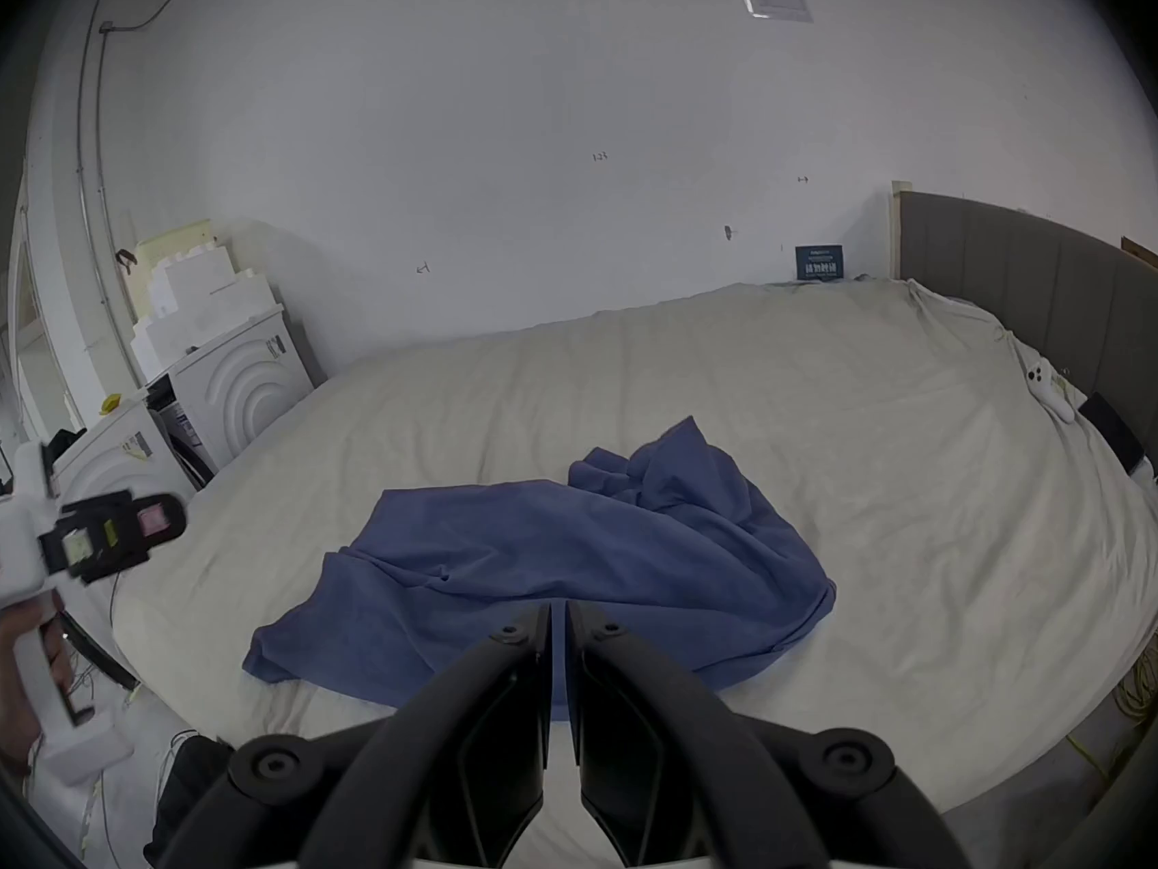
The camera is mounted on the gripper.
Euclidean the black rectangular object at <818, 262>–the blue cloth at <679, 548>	1.193 m
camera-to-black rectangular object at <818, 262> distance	0.992 m
